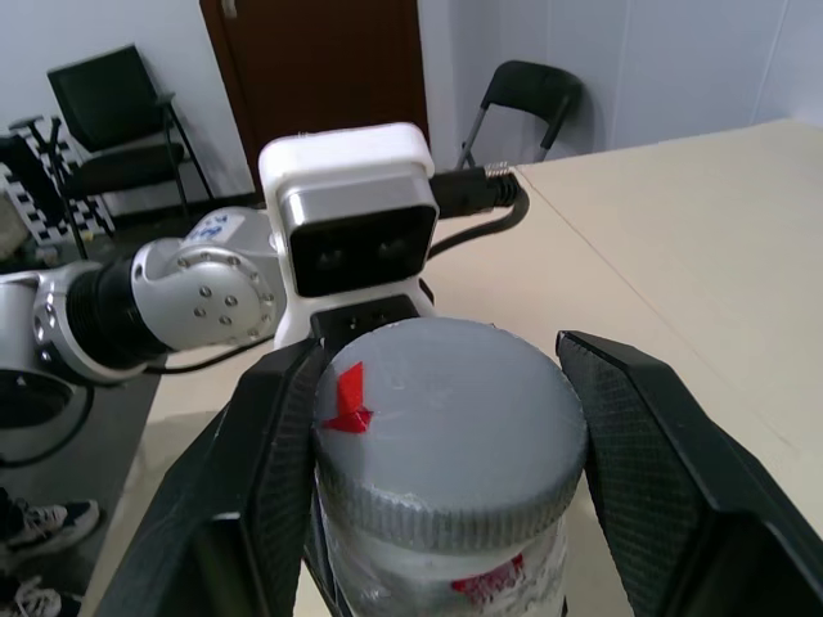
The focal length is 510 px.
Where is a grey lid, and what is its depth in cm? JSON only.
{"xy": [467, 459], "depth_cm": 7.2}
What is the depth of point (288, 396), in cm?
7.4
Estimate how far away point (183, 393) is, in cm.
36.4
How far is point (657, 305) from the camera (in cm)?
38.9
